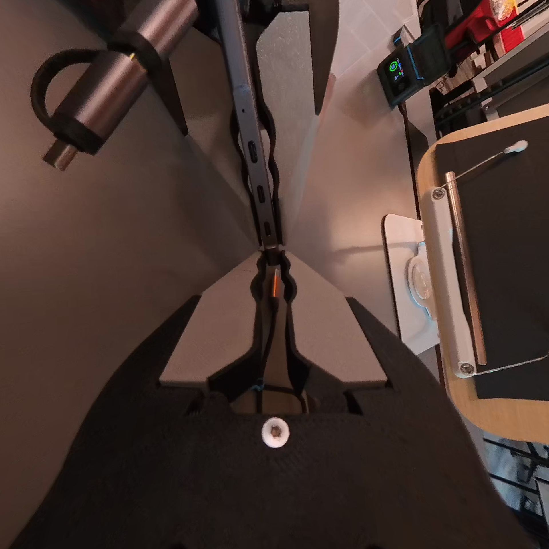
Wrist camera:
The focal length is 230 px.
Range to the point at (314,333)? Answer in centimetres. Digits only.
7.8
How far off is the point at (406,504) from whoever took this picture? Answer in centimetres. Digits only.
4.0
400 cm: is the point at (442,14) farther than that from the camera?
No
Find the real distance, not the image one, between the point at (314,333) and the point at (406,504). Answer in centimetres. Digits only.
4.4
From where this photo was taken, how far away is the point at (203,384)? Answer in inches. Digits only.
2.5
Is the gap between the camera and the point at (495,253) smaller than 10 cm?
No
